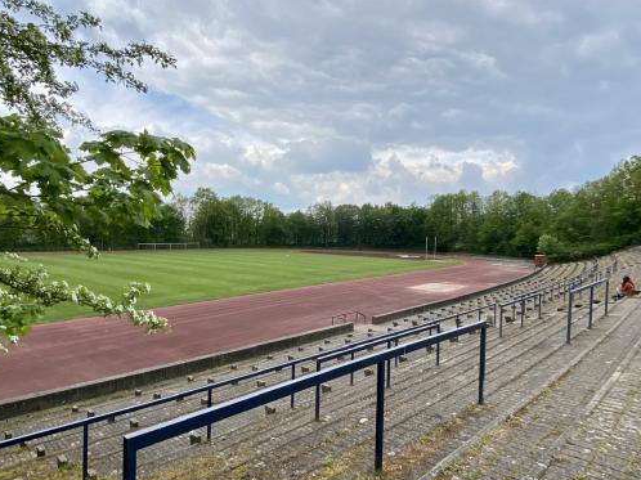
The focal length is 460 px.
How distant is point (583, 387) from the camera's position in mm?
6529

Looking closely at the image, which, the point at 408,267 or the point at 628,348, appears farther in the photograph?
the point at 408,267

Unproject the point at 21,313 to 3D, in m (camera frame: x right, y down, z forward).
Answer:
(-2.56, 0.63, 3.97)

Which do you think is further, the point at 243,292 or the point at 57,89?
the point at 243,292

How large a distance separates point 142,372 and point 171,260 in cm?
4555

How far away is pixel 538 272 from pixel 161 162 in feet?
173

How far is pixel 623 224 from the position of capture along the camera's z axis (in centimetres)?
6291

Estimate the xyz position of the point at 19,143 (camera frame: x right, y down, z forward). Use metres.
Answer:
(-1.46, -0.47, 2.26)

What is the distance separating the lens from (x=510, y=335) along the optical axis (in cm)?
1143

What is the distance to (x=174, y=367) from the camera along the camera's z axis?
12.3 metres

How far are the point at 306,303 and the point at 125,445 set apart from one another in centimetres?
2485

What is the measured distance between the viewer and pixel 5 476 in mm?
5964

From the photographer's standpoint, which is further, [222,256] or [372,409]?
[222,256]

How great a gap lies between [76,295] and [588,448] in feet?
17.6

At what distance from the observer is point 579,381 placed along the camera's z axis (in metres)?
6.84

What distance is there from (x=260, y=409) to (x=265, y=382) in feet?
9.35

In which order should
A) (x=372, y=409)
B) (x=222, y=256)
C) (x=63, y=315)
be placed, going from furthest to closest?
1. (x=222, y=256)
2. (x=63, y=315)
3. (x=372, y=409)

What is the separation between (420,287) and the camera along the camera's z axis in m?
35.8

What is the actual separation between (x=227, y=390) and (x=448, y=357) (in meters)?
5.00

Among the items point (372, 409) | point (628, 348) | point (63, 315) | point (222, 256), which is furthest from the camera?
point (222, 256)

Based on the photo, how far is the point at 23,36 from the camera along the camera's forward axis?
11.7 ft

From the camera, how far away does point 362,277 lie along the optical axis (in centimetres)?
4172

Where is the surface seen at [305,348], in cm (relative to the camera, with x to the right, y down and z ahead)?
(-49, 364, 1541)
